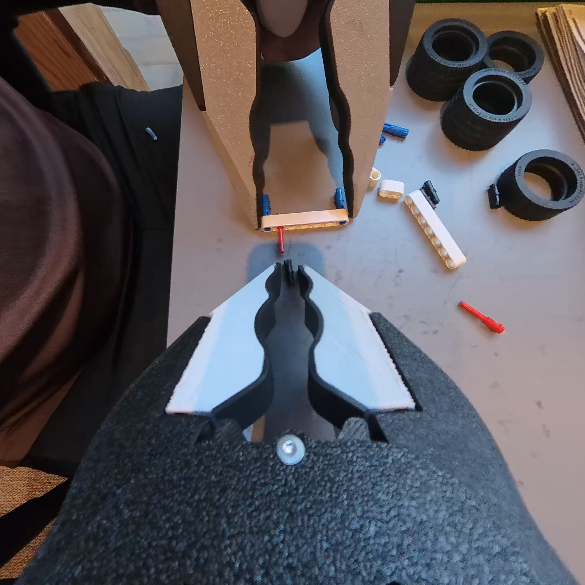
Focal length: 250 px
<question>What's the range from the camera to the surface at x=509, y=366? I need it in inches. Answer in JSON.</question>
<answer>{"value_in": 5.5}</answer>
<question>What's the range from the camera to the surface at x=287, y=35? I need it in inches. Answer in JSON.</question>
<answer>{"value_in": 5.0}</answer>
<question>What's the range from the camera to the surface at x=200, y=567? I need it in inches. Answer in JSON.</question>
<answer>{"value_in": 1.5}</answer>
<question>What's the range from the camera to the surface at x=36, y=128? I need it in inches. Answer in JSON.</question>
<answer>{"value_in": 7.5}</answer>
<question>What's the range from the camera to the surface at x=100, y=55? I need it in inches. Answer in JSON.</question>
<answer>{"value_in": 22.7}</answer>
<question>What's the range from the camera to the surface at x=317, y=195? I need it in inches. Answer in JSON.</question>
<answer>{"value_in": 6.5}</answer>
